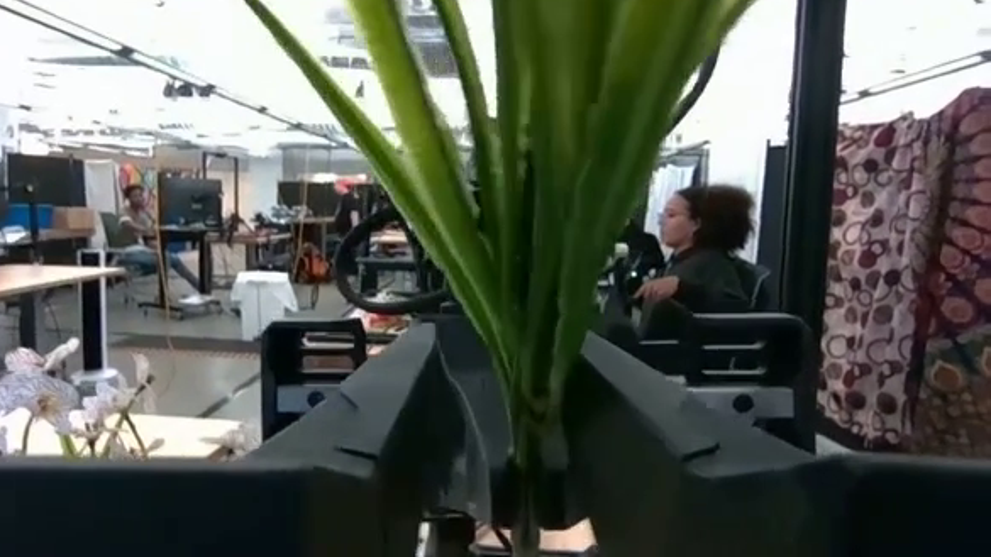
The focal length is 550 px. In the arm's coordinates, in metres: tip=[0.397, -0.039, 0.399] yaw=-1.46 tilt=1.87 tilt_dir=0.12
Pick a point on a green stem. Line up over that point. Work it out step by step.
Green stem: pixel (534, 202)
Going straight down, the gripper lands at: (499, 468)
Offset right in the picture ≈ 0.001 m
Offset up in the picture ≈ -0.023 m, ignoring height (the point only appears above the landing spot because of the viewpoint)
Picture right, in the arm's axes = (cos(yaw), sin(yaw)) = (cos(-1.46), sin(-1.46)) = (0.111, -0.994)
Picture up, in the arm's axes = (-sin(yaw), cos(yaw)) = (0.994, 0.111)
Move = offset right * picture right + offset up * picture up = 0.001 * (0.111, -0.994) + (-0.023) * (0.994, 0.111) = (-0.023, -0.004) m
Goal = tip + move = (0.397, -0.039) + (-0.023, -0.004) = (0.374, -0.043) m
Distance to move = sqrt((-0.023)^2 + (-0.004)^2) = 0.023 m
Lined up before the move (within 0.02 m)? 0.023 >= 0.02, so no
